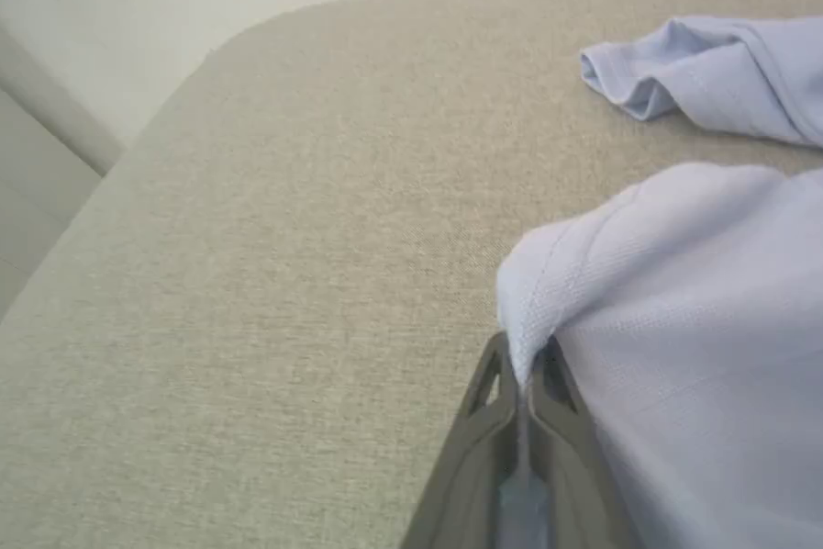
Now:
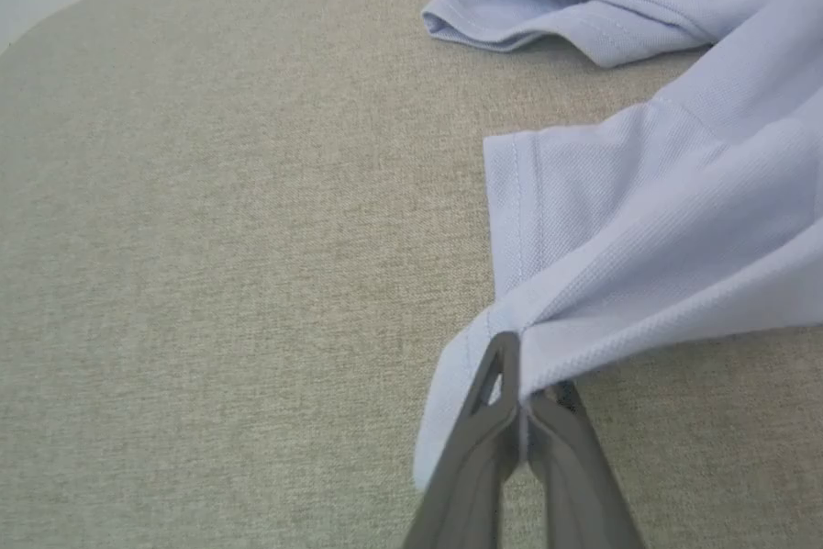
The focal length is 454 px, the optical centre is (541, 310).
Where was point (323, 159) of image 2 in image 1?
[542, 217]
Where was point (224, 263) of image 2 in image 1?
[436, 321]
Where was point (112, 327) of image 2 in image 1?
[316, 373]
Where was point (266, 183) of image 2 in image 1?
[481, 236]
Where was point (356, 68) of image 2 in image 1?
[573, 116]
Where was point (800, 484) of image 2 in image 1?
out of view
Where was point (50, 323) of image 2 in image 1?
[252, 356]
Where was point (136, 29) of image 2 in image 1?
[339, 51]
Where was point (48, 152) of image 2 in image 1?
[254, 169]
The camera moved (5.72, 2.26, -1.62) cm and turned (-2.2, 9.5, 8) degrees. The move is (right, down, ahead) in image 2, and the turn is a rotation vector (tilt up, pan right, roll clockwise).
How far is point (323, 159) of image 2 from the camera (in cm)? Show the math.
In image 1: (542, 217)
Lens distortion: small
Without the rotation = (542, 217) rotated by (2.2, -9.5, -8) degrees = (451, 203)
Shift in x = 451 - 323 = 128 px
Pixels from centre = 451 - 541 = -90 px
Depth = (focal length * move right - pixels from centre * move ahead) / shift = (454 * 5.72 - (-90) * (-1.62)) / 128 = (2596.88 - 145.8) / 128 = 2451.08 / 128 = 19.1 cm
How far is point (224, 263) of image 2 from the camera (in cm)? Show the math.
In image 1: (436, 321)
Lens distortion: small
Without the rotation = (436, 321) rotated by (2.2, -9.5, -8) degrees = (355, 324)
Shift in x = 355 - 224 = 131 px
Pixels from centre = 355 - 541 = -186 px
Depth = (focal length * move right - pixels from centre * move ahead) / shift = (454 * 5.72 - (-186) * (-1.62)) / 131 = (2596.88 - 301.32) / 131 = 2295.56 / 131 = 17.5 cm
